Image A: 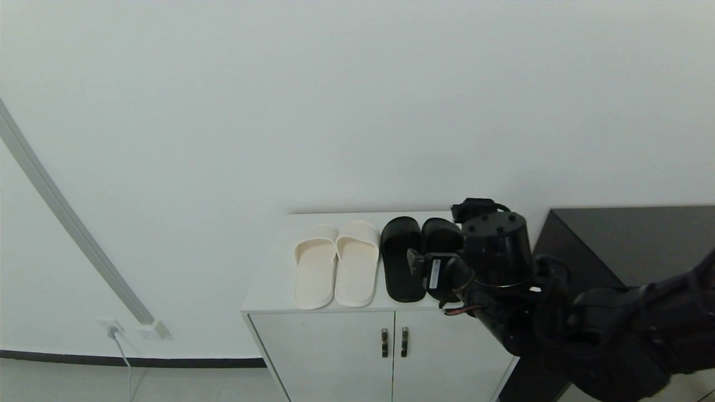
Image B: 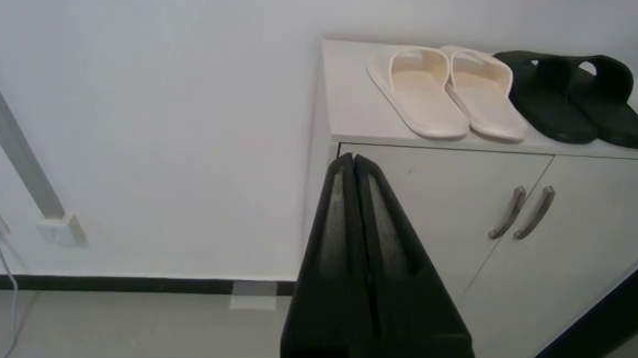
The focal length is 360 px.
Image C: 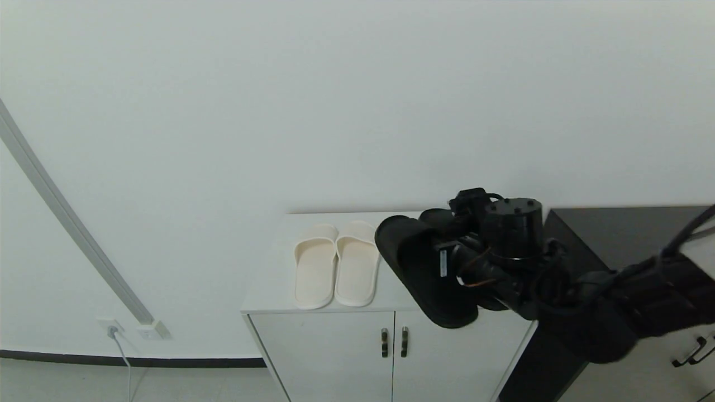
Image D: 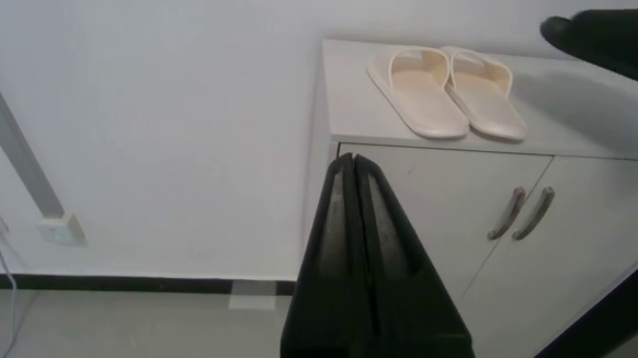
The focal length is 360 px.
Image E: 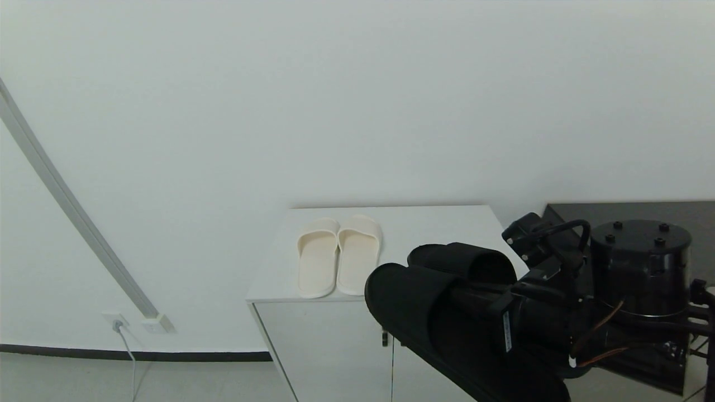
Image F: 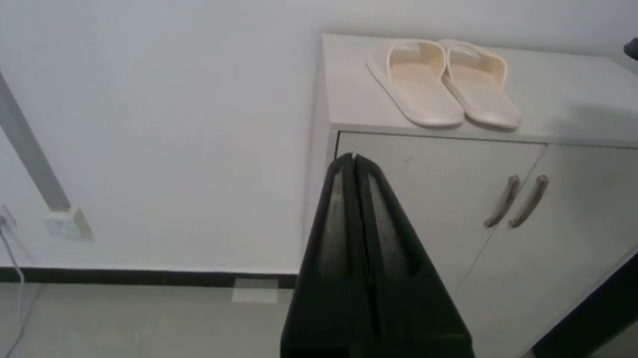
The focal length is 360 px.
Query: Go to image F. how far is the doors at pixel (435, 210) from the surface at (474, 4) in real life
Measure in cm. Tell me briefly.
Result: About 40 cm apart.
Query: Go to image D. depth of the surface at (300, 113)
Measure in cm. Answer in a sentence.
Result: It's about 73 cm away.
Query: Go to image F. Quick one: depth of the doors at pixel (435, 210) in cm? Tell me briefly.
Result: Approximately 52 cm.
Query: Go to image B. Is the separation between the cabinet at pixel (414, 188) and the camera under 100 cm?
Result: yes
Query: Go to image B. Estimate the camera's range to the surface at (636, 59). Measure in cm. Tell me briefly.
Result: 71 cm.
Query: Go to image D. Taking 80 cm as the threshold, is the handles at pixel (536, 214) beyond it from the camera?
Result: no
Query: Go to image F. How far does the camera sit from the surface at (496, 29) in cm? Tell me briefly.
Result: About 68 cm from the camera.
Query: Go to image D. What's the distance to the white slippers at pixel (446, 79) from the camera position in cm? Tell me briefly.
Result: Approximately 48 cm.
